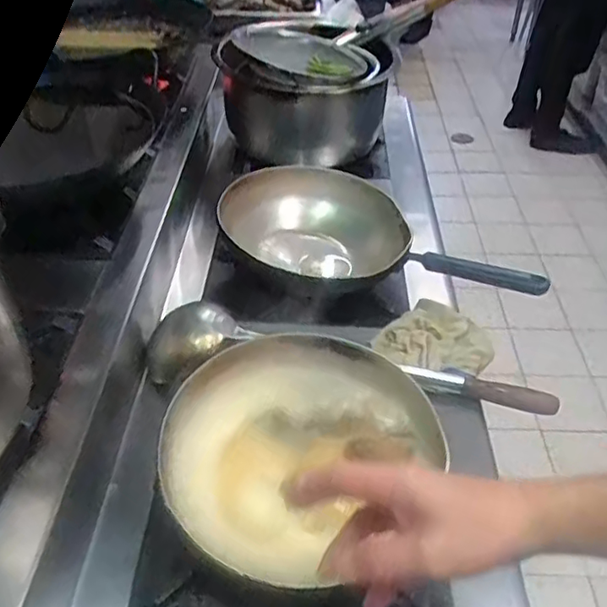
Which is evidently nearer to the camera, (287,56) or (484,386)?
(484,386)

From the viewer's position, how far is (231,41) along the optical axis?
1017mm

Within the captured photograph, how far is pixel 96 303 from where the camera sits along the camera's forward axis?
715mm

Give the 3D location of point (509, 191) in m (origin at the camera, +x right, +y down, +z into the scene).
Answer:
(0.881, -0.479, 2.541)

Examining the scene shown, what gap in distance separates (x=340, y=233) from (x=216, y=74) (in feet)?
1.57

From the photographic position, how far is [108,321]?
0.71 meters

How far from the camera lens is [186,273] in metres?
0.93

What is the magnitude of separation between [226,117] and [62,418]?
0.73 meters

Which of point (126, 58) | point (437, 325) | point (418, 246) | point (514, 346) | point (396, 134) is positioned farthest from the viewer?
point (514, 346)

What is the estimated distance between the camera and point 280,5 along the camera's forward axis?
1.51m

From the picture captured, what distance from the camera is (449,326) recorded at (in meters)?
0.81

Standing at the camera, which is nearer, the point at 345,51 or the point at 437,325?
the point at 437,325

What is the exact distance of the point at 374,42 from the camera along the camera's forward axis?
3.522 feet

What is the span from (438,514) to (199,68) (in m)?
1.07

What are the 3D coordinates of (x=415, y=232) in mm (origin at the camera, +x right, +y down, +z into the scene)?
(199, -127, 1054)

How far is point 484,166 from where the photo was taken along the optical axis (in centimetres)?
271.0

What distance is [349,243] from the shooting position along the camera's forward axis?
95.2 centimetres

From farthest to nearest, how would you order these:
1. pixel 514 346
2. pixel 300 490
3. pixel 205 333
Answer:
pixel 514 346
pixel 205 333
pixel 300 490

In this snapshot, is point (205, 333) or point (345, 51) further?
point (345, 51)

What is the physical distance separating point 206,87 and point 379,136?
36.1 cm

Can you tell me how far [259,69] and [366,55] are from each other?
0.22m

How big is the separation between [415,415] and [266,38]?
0.78 meters

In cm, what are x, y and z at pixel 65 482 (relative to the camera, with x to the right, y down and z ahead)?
(-22.2, 16.7, 55.3)
